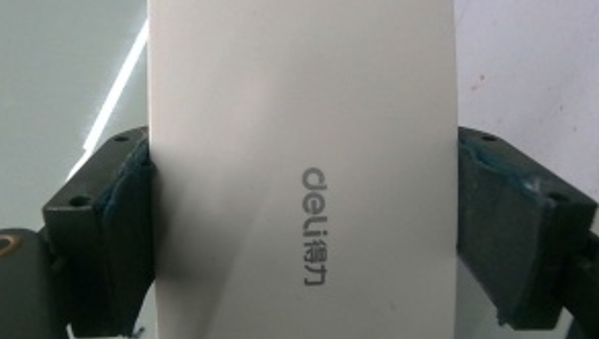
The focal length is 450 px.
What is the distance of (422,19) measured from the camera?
0.10 meters

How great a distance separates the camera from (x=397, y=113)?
0.313ft

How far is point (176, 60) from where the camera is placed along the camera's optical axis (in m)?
0.09

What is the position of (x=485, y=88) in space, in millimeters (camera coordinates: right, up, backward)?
(97, 42, -239)

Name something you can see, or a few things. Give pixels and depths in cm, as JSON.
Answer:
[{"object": "eraser", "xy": [303, 94], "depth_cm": 9.4}]

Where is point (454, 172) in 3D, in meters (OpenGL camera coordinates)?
(0.033, -0.001, -0.097)

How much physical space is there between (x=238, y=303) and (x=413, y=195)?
44 mm

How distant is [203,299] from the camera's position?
0.304 feet

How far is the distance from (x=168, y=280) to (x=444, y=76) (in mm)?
73

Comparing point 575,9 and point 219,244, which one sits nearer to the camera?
point 219,244

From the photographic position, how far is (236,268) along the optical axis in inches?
3.67

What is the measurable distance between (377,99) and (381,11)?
0.060 feet

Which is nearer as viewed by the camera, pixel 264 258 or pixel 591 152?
pixel 264 258

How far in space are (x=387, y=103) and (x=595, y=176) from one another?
5.03 inches

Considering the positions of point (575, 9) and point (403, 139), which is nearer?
point (403, 139)

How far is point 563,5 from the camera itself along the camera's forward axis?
0.22 metres

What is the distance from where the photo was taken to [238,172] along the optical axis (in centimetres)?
9.3

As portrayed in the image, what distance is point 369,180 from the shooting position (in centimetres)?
9.5
